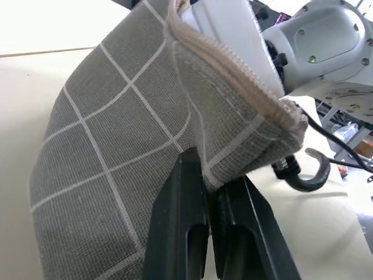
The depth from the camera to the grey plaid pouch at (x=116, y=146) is 10.8cm.
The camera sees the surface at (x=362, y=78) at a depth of 15.8cm.
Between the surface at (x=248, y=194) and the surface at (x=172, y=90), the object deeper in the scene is the surface at (x=172, y=90).
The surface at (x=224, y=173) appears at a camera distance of 6.4cm.
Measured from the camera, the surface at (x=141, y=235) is 8.2cm away.
